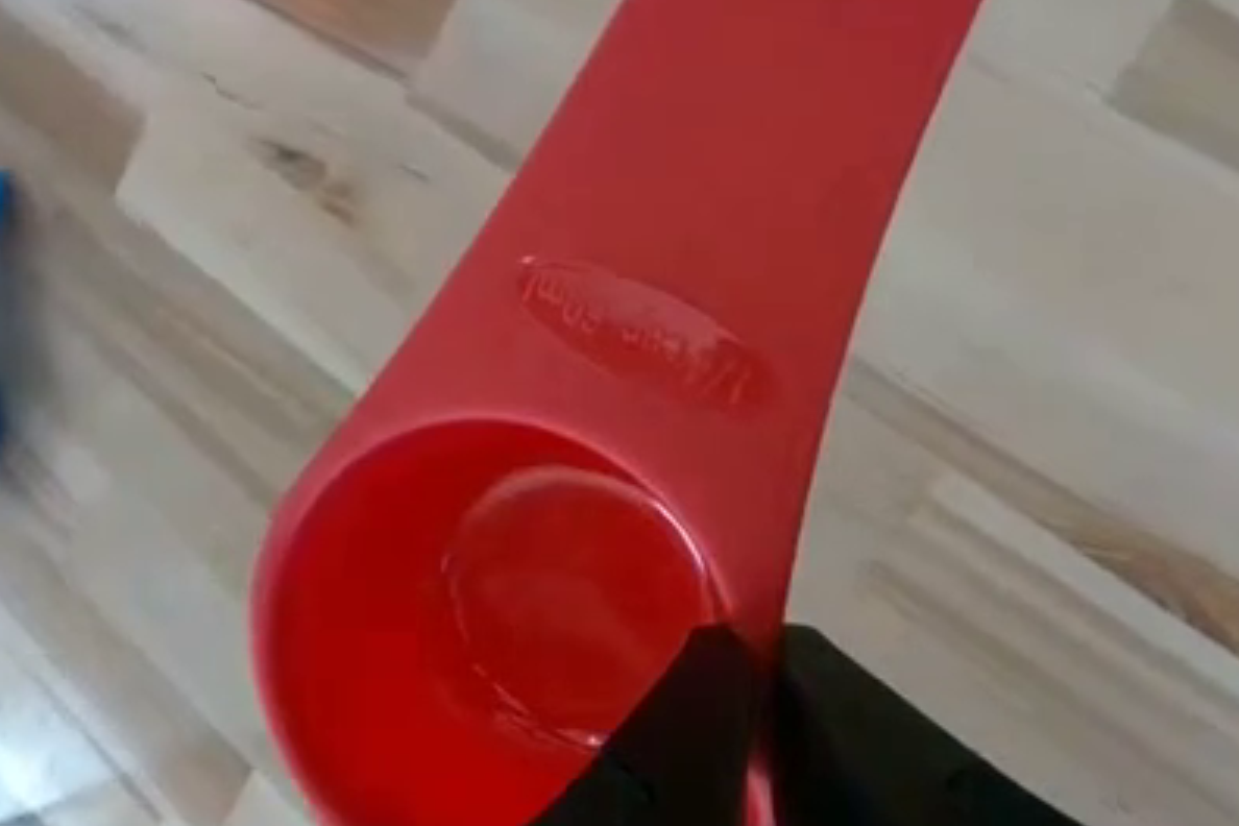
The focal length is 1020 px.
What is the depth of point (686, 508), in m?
0.10
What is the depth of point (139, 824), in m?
0.38
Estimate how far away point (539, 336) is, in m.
0.10
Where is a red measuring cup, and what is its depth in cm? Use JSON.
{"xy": [545, 508], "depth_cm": 12.3}
